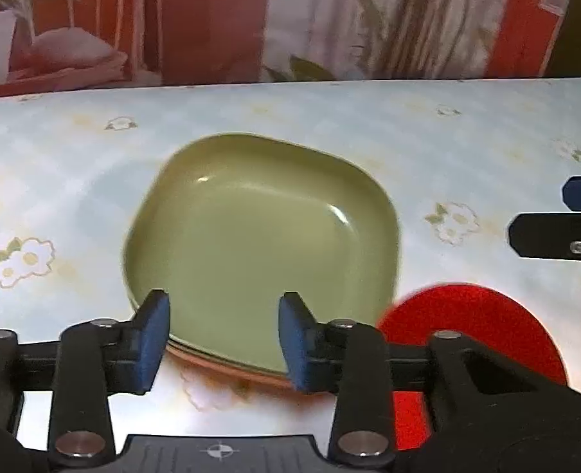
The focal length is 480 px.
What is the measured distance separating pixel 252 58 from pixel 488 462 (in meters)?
0.514

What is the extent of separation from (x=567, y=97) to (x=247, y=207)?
0.474 m

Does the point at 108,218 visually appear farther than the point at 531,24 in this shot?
No

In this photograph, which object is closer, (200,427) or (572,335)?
(200,427)

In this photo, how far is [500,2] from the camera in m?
0.491

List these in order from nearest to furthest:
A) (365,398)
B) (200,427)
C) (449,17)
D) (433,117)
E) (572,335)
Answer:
(365,398)
(200,427)
(572,335)
(433,117)
(449,17)

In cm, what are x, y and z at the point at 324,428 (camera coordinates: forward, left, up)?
(25.3, -2.2, -10.7)

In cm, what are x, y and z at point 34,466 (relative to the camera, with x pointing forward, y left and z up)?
(5.3, 3.3, -3.2)

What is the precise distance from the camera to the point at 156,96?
0.416 m

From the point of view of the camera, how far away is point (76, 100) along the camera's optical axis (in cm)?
39.7

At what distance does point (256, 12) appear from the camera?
0.466 m

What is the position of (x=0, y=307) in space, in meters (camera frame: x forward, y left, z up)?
(0.258, 0.179, -0.049)

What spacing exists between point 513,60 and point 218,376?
0.541 metres

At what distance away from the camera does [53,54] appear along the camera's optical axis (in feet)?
1.432

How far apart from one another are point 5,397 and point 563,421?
3.73 inches

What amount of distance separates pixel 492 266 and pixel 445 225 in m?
0.049

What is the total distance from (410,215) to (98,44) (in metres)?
0.357

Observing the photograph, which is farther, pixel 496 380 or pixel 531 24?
pixel 531 24

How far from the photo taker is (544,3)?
50.0cm

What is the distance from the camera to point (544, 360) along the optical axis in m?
0.232

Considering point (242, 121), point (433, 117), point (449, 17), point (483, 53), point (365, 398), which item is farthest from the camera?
point (483, 53)

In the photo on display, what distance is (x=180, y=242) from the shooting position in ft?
0.952

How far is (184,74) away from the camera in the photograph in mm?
510
